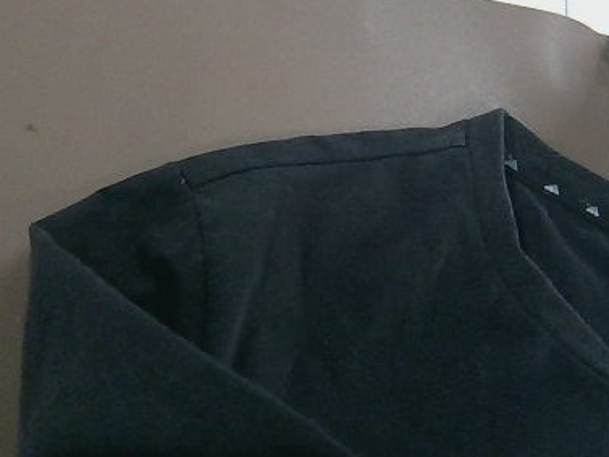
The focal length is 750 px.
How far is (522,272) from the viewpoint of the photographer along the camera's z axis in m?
0.30

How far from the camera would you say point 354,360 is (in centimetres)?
27.2

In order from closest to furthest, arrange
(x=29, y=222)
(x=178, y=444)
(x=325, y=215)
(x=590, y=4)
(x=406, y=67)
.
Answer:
(x=178, y=444)
(x=29, y=222)
(x=325, y=215)
(x=406, y=67)
(x=590, y=4)

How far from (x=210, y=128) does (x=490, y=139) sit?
11.5cm

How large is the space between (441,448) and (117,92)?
17.9 centimetres

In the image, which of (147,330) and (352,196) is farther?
(352,196)

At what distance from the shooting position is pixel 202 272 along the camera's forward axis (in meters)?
0.26

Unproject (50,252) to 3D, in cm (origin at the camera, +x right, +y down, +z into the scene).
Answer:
(-8.3, 0.8, 25.1)

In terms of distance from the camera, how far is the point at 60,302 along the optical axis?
241 mm

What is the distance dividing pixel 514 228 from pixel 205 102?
0.439ft

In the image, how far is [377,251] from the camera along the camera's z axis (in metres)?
0.29

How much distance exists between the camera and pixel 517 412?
0.28 meters

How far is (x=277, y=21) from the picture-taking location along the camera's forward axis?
319mm

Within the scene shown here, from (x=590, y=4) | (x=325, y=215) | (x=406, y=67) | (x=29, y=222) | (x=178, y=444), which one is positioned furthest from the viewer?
(x=590, y=4)

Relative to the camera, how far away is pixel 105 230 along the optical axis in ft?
0.87

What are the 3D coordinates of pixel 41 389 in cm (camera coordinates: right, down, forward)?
(-7.9, 4.9, 23.2)

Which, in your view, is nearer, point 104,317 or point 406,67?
point 104,317

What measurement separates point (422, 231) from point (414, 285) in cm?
2.2

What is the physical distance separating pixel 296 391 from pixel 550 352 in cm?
10.1

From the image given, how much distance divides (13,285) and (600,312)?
0.22 metres

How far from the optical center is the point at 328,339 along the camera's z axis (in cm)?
27.3

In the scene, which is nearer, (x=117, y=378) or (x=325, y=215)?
(x=117, y=378)

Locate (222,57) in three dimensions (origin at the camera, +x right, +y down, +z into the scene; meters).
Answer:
(-0.033, -0.070, 0.307)
